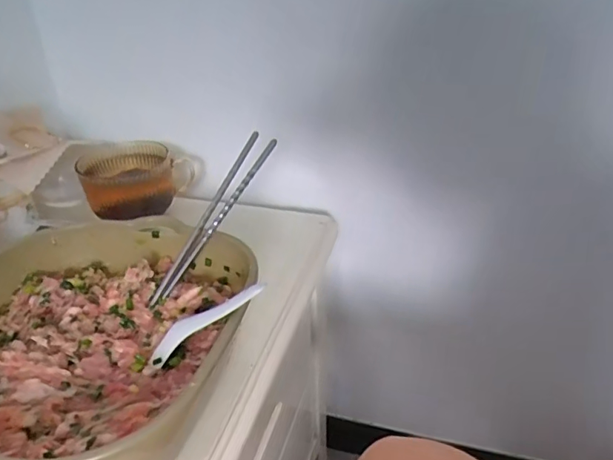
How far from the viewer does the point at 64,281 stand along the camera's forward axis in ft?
1.313

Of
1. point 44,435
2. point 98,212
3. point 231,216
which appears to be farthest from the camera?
point 231,216

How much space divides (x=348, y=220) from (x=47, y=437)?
0.416 m

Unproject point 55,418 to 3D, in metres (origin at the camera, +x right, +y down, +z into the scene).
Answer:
(-0.149, 0.112, 0.286)

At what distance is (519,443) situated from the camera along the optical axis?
75.9 cm

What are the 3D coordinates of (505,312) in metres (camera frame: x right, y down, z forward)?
(0.281, 0.116, 0.679)

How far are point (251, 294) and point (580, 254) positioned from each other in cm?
48.8

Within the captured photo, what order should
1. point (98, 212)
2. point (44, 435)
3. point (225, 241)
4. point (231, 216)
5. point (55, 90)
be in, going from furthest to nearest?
point (55, 90) → point (231, 216) → point (98, 212) → point (225, 241) → point (44, 435)

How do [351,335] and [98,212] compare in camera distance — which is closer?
[98,212]

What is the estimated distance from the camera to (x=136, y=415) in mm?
279

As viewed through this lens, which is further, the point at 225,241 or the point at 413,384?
the point at 413,384

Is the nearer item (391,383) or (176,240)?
(176,240)

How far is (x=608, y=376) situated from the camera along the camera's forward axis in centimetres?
69.9

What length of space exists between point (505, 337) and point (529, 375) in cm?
7.9

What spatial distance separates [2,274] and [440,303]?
0.530 m

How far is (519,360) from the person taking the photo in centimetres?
71.6

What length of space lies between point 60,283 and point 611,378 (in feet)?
2.398

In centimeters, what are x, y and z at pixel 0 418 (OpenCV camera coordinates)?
(-18.1, 11.1, 28.5)

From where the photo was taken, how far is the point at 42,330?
34.4 centimetres

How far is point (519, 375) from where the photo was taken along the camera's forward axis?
72.6cm

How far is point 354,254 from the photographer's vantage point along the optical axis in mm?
651

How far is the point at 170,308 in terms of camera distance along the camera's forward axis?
36.6 centimetres

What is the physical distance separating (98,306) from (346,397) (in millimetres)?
523
